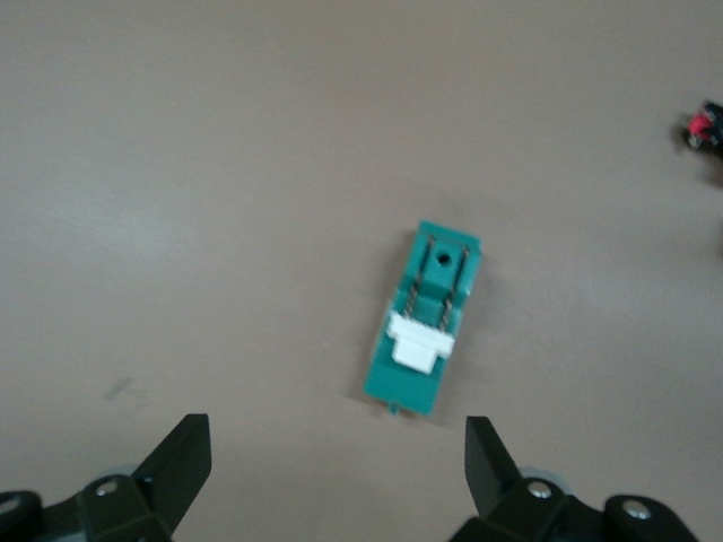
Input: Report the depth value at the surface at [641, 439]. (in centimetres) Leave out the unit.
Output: 28.6
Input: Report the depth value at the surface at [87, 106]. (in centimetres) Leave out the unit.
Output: 34.7
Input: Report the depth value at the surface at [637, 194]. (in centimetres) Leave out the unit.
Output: 32.4
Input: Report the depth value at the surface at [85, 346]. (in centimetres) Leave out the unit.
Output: 30.6
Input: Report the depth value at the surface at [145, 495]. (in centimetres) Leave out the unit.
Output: 11.1
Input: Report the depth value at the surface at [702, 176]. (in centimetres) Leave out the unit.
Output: 32.7
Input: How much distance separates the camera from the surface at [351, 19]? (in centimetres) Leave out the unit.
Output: 36.1
